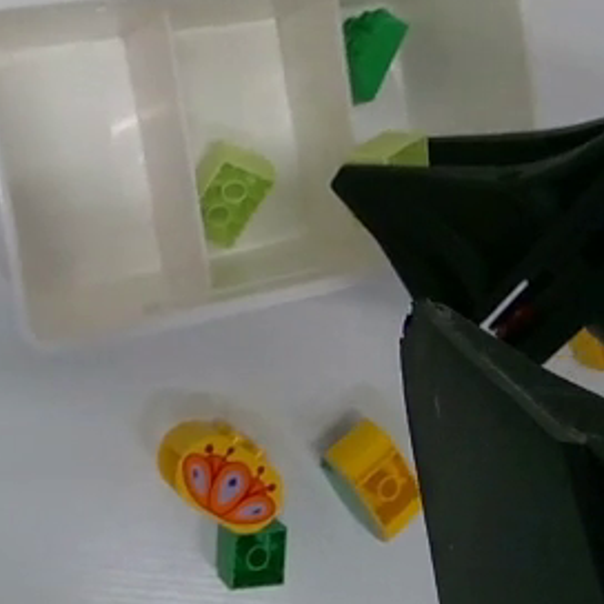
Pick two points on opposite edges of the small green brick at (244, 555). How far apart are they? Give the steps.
Actual size ≈ 3.7 cm
Edges: (215, 559), (284, 552)
Size in pixels = √((284 − 215)² + (559 − 552)²) = 69 px
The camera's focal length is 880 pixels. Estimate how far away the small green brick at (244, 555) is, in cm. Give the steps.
Depth = focal length × actual size ÷ size in pixels = 880 × 3.7 ÷ 69 = 47.2 cm
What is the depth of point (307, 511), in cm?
49.4
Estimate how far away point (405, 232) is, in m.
0.320
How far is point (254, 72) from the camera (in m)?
0.469
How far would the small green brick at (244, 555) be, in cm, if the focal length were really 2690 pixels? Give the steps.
Depth = focal length × actual size ÷ size in pixels = 2690 × 3.7 ÷ 69 = 144.2 cm
